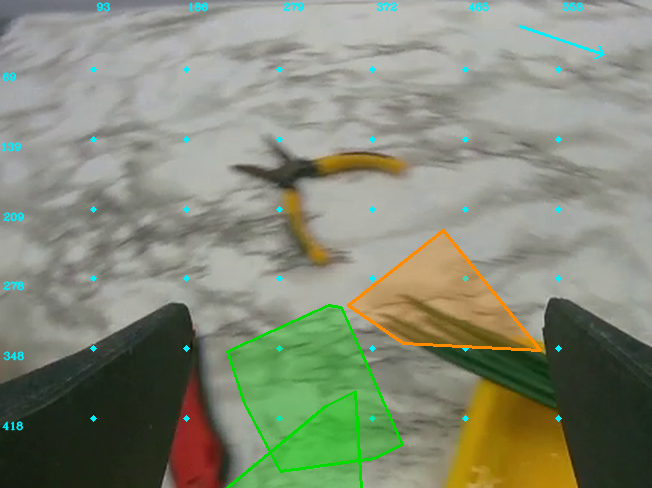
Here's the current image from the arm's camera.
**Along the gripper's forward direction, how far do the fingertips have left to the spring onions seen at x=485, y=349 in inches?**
3.5 inches

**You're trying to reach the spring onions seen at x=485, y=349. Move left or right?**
Right

